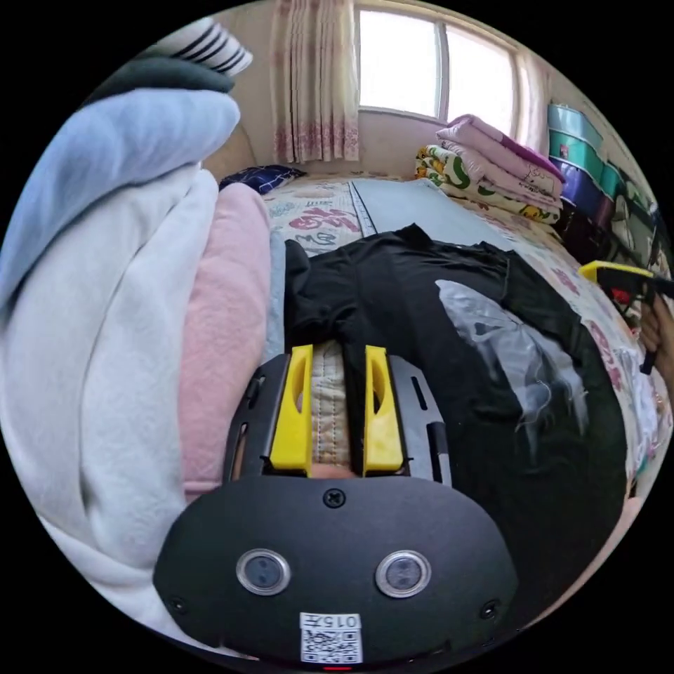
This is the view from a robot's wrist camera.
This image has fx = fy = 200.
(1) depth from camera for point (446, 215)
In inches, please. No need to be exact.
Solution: 23
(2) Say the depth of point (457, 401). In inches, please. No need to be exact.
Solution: 7
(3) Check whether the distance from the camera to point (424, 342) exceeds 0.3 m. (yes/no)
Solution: no
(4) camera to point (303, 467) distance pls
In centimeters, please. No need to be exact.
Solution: 6
